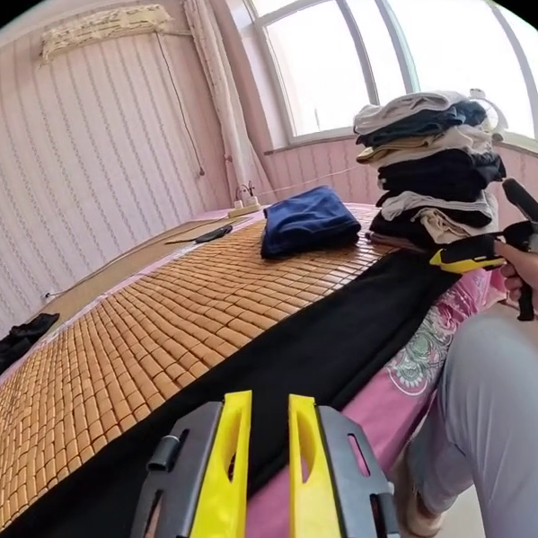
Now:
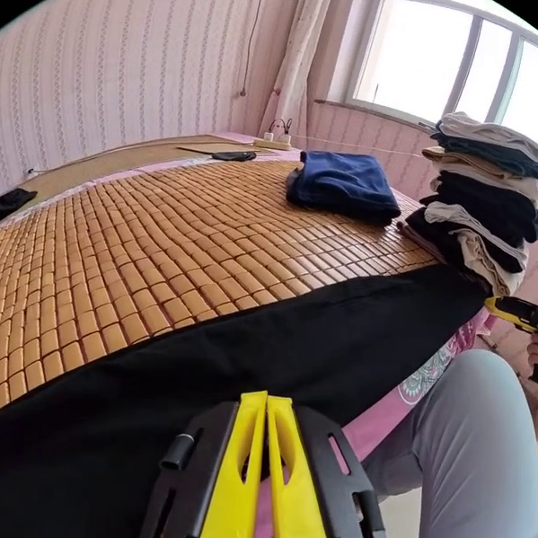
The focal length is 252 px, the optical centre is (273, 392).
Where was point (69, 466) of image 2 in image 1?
[116, 512]
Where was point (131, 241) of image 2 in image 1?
[145, 337]
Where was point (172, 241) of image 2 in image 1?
[177, 327]
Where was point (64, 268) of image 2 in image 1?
[97, 372]
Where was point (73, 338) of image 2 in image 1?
[113, 423]
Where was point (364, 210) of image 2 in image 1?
[328, 238]
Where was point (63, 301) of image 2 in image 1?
[101, 397]
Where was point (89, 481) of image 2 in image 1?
[130, 520]
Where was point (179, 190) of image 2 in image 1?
[174, 283]
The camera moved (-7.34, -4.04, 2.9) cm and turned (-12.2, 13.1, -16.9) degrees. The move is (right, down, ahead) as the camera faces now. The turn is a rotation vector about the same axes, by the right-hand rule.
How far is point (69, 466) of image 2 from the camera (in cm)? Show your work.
Match in image 1: (116, 512)
Lens distortion: too large to triangulate
Estimated depth ≈ 16.9 cm
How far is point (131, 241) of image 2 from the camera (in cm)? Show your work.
Match in image 1: (145, 337)
Lens distortion: too large to triangulate
Estimated depth ≈ 40.4 cm
